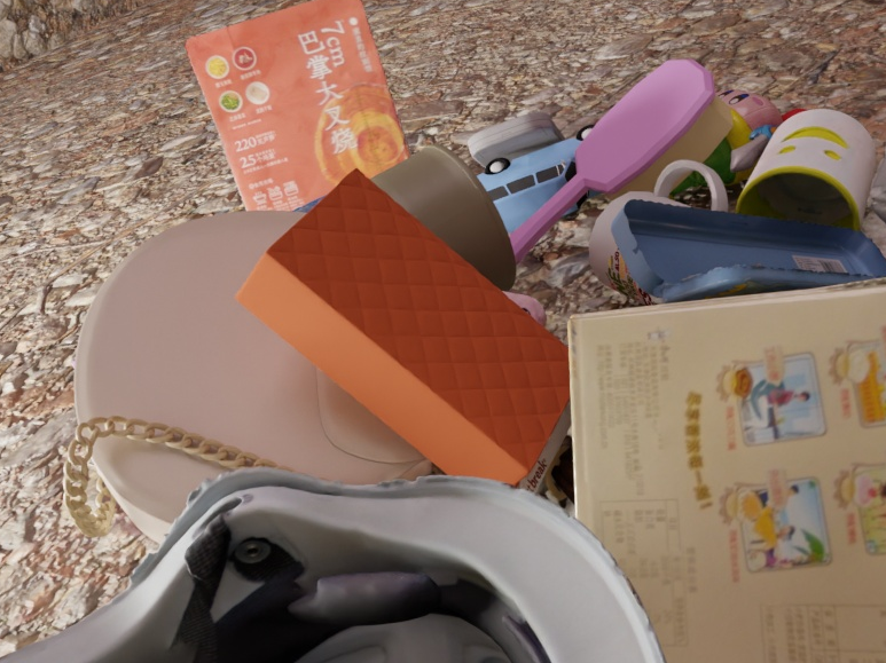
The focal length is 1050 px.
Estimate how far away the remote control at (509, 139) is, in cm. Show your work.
Edges: (470, 154), (554, 122)
Actual span across the line of sight ~ 8.2 cm
Span in the image = sqrt((554 - 470)**2 + (154 - 122)**2) = 90 px
Distance from the camera = focal length * actual span / span in the image = 1050 * 8.2 / 90 = 95.7 cm
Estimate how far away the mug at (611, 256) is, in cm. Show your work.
Edges: (705, 164), (606, 285)
Actual span across the line of sight ~ 10.8 cm
Span in the image = sqrt((705 - 606)**2 + (285 - 164)**2) = 156 px
Distance from the camera = focal length * actual span / span in the image = 1050 * 10.8 / 156 = 72.7 cm
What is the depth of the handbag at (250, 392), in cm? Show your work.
Edges: (64, 466), (429, 466)
Actual span across the line of sight ~ 21.6 cm
Span in the image = 429 - 64 = 365 px
Distance from the camera = focal length * actual span / span in the image = 1050 * 21.6 / 365 = 62.1 cm
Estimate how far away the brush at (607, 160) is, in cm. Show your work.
Edges: (510, 239), (716, 90)
Actual span across the line of sight ~ 20.4 cm
Span in the image = sqrt((716 - 510)**2 + (239 - 90)**2) = 254 px
Distance from the camera = focal length * actual span / span in the image = 1050 * 20.4 / 254 = 84.3 cm
